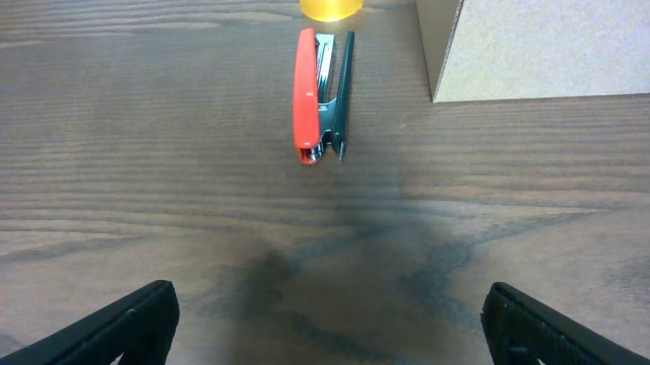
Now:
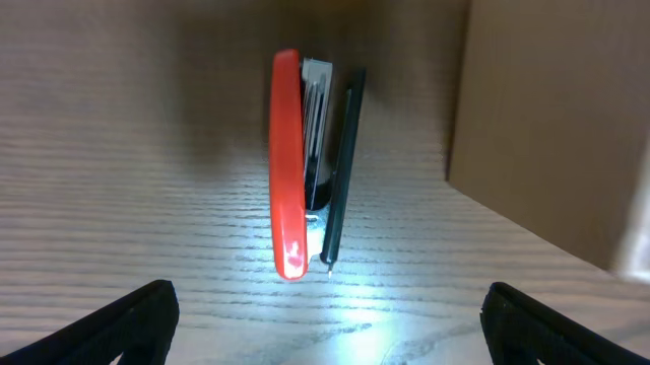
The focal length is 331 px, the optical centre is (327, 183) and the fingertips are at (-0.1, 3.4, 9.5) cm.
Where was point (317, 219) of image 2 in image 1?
[327, 107]
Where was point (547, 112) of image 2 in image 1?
out of view
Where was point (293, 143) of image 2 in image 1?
[308, 62]
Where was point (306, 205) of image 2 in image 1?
[318, 98]
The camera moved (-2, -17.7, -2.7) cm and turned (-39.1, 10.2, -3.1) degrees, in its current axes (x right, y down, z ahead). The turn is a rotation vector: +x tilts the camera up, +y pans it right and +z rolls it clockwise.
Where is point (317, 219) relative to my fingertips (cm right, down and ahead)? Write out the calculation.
In image 1: (327, 107)
Lens distortion: small
Without the rotation = (327, 107) rotated by (39.1, -10.2, 3.1) degrees = (262, -250)
Disparity in y = -250 - 219 = -469 px
Pixels from centre = -250 - 183 = -433 px
Depth = (focal length · move down - pixels from centre · move ahead) / disparity = (331 · (-17.7) - (-433) · (-2.7)) / (-469) = (-5858.7 - 1169.1) / (-469) = -7027.8 / (-469) = 15.0 cm
Right of the camera = (x - centre x) · depth / focal length = (317 - 327) · 15.0 / 331 = -0.5 cm
Down from the camera = (y - centre y) · depth / focal length = (219 - 183) · 15.0 / 331 = 1.6 cm
From the fingertips = (right, down, depth) - fingertips = (-0.5, 1.6, 15.0) - (-0.1, 3.4, 9.5) = (-0.4, -1.8, 5.5) cm
Between the fingers? no
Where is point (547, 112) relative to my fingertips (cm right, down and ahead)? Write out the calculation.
In image 1: out of view, so can't triangulate
Depth by eye ≈ 10.1 cm
Right of the camera = (x - centre x) · depth / focal length = (547 - 327) · 10.1 / 331 = 6.7 cm
Down from the camera = (y - centre y) · depth / focal length = (112 - 183) · 10.1 / 331 = -2.2 cm
From the fingertips = (right, down, depth) - fingertips = (6.7, -2.2, 10.1) - (-0.1, 3.4, 9.5) = (6.8, -5.6, 0.6) cm
Between the fingers? no
